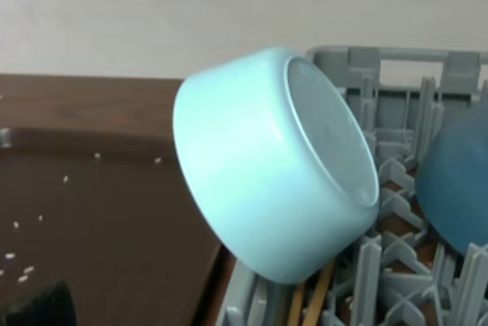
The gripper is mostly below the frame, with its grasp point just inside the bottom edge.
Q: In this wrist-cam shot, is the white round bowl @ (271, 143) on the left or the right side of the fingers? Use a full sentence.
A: The lateral correction needed for the white round bowl @ (271, 143) is to the left.
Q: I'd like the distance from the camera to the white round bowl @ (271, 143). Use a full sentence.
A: Relative to the camera, the white round bowl @ (271, 143) sits at a depth of 0.186 m.
